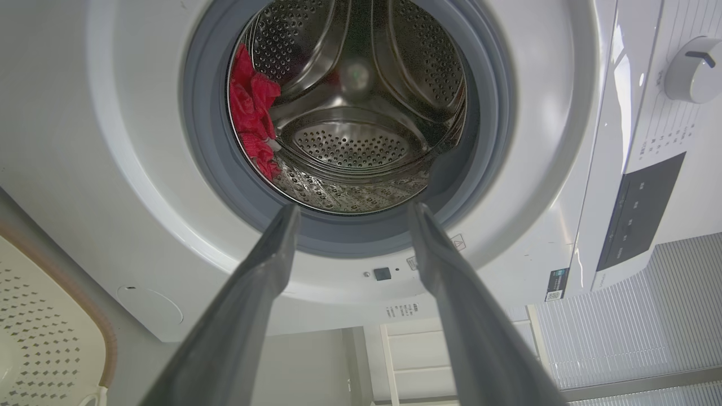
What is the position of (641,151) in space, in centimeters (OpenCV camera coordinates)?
(30.0, -4.7, 28.2)

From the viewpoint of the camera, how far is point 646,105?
25.6cm

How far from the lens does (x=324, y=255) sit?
38.9 cm

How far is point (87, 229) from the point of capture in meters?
0.362

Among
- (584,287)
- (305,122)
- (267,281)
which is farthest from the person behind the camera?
(305,122)

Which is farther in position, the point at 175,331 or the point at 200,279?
the point at 175,331

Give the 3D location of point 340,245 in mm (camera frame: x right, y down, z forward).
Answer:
(-26, 69, 380)

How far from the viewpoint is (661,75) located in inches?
9.49

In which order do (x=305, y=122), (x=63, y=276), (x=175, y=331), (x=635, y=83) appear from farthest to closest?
(x=305, y=122), (x=175, y=331), (x=63, y=276), (x=635, y=83)

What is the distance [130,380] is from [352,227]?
49.4 centimetres

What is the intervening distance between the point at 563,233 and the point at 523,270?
7.1cm

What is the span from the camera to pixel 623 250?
1.163 ft

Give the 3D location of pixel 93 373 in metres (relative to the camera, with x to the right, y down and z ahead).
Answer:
(-0.323, 0.216, 0.315)

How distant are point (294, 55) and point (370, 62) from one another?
171 millimetres

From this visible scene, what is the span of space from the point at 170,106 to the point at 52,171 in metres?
0.183

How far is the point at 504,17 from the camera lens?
0.769 ft

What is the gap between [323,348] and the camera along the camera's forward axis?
4.289 feet

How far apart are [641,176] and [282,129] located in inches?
26.13

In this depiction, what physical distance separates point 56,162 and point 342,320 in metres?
0.424

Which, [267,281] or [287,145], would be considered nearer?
[267,281]

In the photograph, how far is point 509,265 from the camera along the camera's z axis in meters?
0.361

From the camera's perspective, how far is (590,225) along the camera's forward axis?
1.070ft

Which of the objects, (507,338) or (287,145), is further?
(287,145)
